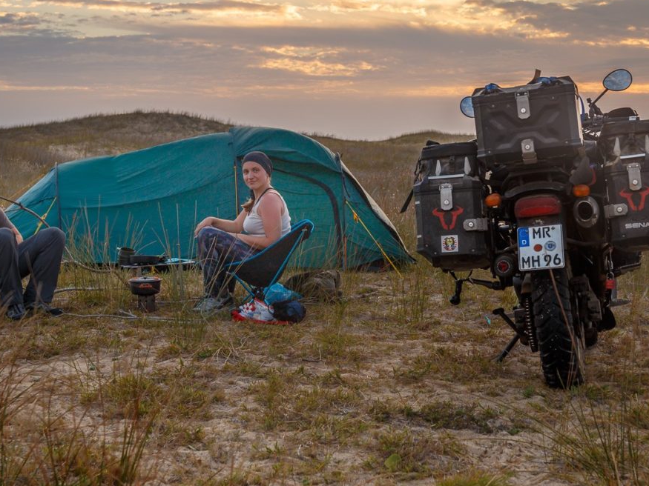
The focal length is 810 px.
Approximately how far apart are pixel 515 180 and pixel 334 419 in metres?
1.59

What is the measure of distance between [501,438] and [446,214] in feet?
4.16

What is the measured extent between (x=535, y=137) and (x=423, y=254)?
0.85m

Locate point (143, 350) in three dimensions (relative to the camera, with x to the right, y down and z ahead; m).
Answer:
(-1.15, 0.68, 5.13)

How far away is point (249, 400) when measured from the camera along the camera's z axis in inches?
162

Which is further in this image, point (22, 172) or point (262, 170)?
point (22, 172)

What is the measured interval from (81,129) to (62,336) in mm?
30596

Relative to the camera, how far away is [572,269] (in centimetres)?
460

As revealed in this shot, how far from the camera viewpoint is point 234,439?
351 cm

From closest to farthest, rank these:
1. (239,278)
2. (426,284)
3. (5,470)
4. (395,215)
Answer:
(5,470) < (239,278) < (426,284) < (395,215)

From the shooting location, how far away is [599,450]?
319 cm

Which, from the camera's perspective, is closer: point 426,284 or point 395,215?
point 426,284

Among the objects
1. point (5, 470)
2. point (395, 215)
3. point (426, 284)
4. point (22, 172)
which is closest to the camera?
point (5, 470)

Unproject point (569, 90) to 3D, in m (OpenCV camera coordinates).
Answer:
(1.24, -0.77, 4.12)

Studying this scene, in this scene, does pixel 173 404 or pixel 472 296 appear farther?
pixel 472 296

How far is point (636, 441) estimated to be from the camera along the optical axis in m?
3.31

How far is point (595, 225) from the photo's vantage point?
425cm

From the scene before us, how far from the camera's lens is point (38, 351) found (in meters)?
5.13

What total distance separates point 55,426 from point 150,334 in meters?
2.30

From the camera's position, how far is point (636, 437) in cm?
299

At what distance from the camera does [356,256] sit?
822 cm

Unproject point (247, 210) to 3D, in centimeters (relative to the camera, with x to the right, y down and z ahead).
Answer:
(-61, -26, 643)

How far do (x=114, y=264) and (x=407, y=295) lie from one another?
302cm
